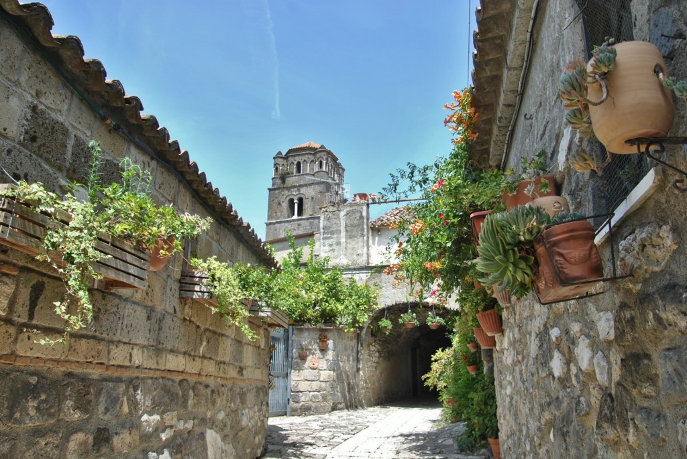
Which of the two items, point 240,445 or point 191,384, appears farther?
point 240,445

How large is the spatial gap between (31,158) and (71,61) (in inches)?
24.3

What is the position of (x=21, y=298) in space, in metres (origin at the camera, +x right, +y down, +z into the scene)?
(-1.57, 0.34, 2.55)

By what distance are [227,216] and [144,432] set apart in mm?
2482

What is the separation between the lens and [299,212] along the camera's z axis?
132 ft

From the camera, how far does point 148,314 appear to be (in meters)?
3.75

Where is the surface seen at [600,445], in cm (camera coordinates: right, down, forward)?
(106, 89, 215)

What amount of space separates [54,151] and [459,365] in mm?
7348

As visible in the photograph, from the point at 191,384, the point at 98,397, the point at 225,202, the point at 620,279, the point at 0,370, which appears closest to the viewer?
the point at 620,279

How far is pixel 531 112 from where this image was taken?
3607 millimetres

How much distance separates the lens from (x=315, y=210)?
129 ft

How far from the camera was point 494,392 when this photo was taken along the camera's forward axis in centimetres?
636

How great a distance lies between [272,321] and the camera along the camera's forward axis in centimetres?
632

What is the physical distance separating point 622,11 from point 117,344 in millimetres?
3343

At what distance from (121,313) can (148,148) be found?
1.33 metres

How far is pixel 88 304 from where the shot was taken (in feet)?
8.45

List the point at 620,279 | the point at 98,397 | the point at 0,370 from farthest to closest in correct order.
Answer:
the point at 98,397
the point at 0,370
the point at 620,279

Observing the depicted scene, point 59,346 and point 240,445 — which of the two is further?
point 240,445

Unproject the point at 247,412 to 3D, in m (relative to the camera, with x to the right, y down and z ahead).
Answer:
(-1.09, 2.08, 5.93)

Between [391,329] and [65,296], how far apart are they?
43.9 ft

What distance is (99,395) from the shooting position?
10.3 feet

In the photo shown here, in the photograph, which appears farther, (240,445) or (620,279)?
(240,445)

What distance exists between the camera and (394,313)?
14641mm
